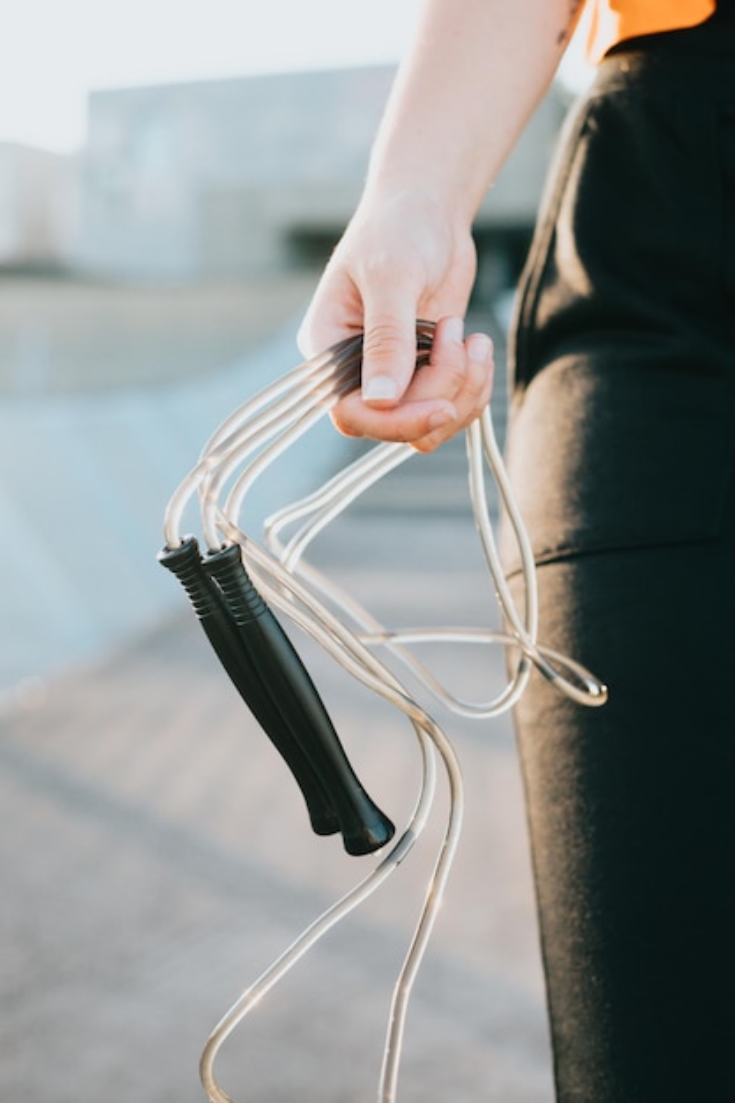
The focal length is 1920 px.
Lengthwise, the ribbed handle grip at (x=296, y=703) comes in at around 0.16 meters.
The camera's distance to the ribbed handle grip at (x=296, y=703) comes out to 0.91 meters.
